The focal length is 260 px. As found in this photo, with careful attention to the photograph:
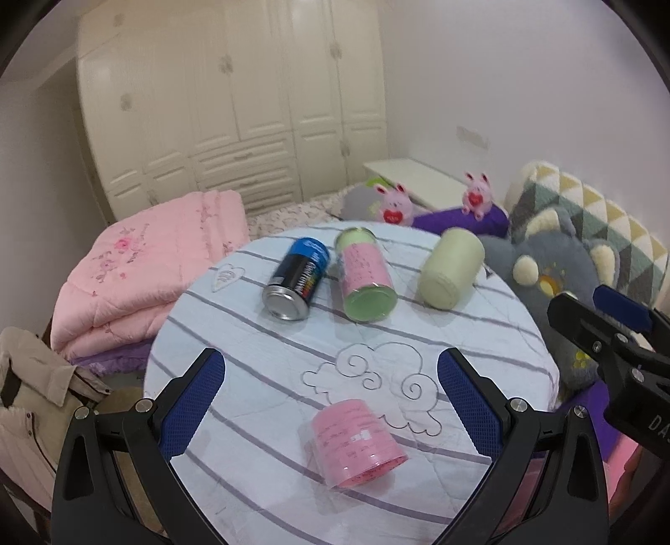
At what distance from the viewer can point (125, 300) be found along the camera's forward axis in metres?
0.640

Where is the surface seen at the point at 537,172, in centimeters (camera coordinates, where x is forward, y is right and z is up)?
(67.0, 77.6, 38.4)

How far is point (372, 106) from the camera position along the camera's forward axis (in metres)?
1.701

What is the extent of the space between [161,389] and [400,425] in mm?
286

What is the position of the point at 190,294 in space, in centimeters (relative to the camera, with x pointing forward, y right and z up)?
(39.1, -23.5, -3.1)

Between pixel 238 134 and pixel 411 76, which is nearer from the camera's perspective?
pixel 411 76

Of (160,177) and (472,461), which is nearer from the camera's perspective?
(472,461)

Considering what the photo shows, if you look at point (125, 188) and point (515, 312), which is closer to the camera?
point (515, 312)

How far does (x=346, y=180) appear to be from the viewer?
2036 mm

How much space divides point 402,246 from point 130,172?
6.582 feet

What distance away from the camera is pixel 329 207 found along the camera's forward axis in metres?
1.529

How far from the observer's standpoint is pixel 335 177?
1994 millimetres

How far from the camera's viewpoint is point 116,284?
66.4 cm

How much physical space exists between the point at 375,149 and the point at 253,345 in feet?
6.706

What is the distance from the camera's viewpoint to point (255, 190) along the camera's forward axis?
1846mm

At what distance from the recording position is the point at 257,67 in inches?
50.96

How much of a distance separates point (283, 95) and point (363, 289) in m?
1.791

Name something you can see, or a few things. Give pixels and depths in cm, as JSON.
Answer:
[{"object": "pale green cup", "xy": [450, 268], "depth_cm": 29.7}, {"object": "pink cup", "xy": [356, 445], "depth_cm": 15.9}, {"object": "round table", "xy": [482, 336], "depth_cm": 27.8}]
